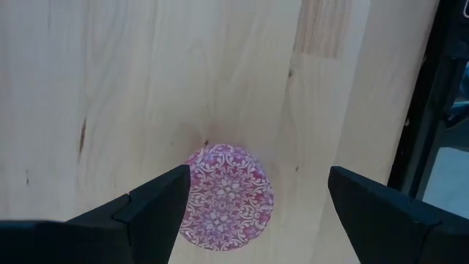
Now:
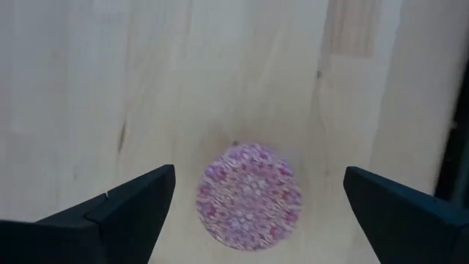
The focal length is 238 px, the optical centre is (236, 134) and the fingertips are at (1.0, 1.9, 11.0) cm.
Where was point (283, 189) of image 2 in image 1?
[256, 191]
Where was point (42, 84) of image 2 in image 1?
out of view
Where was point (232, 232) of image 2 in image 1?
[207, 235]
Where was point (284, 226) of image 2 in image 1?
[257, 226]
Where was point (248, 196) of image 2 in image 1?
[221, 200]
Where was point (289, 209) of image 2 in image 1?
[262, 210]
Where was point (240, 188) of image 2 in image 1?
[214, 192]
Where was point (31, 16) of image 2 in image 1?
out of view
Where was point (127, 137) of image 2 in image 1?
[88, 137]
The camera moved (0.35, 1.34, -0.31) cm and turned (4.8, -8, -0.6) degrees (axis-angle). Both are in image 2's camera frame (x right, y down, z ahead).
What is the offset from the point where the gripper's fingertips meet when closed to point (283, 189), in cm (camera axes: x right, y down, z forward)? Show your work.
Match in image 1: (256, 191)
Lens distortion: small
With the camera's turn undone = (256, 191) rotated by (-4.8, 8, 0.6) degrees = (290, 215)
Disparity in y = 215 − 189 = 26 px
Pixels from centre = 215 − 134 = 81 px
Depth = (focal length × move down − pixels from centre × move ahead) / disparity = (238 × 1.34 − 81 × (-0.31)) / 26 = (318.92 − (-25.11)) / 26 = 344.03 / 26 = 13.2 cm
Right of the camera = (x − centre x) × depth / focal length = (283 − 236) × 13.2 / 238 = 2.6 cm
Down from the camera = (y − centre y) × depth / focal length = (189 − 134) × 13.2 / 238 = 3.1 cm
Offset = (right, down, depth) − fingertips = (2.6, 3.1, 13.2) − (1.0, 1.9, 11.0) = (1.6, 1.2, 2.2) cm
Would the fingertips close on that exact spot? no
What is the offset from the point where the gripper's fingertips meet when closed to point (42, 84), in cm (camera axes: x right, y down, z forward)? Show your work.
Match in image 1: out of view, so can't triangulate
Estimated depth ≈ 18.6 cm
Right of the camera ≈ -15.4 cm
Down from the camera ≈ -3.9 cm
Offset = (right, down, depth) − fingertips = (-15.4, -3.9, 18.6) − (1.0, 1.9, 11.0) = (-16.4, -5.8, 7.6) cm
Would the fingertips close on that exact spot? no
